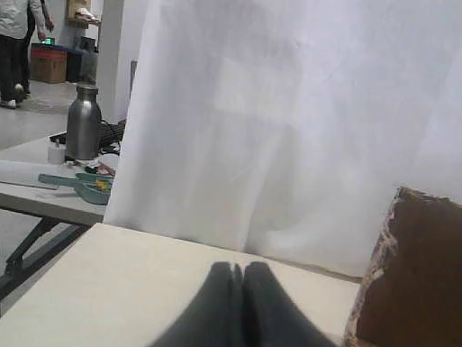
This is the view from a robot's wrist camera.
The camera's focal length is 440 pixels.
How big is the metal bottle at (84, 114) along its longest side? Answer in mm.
Approximately 155mm.
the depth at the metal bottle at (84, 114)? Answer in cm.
Approximately 92.1cm.
